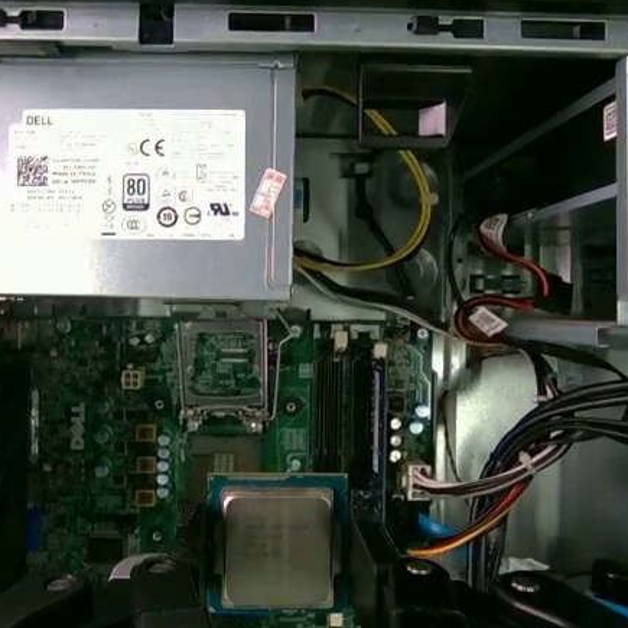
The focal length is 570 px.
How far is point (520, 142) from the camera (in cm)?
25.9
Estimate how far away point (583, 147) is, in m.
0.213
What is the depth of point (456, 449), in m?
0.333
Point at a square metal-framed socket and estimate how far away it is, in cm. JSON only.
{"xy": [221, 365], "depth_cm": 32.4}
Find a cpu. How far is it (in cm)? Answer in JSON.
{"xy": [276, 544], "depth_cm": 15.0}
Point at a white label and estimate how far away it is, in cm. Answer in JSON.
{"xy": [94, 179], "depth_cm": 18.6}
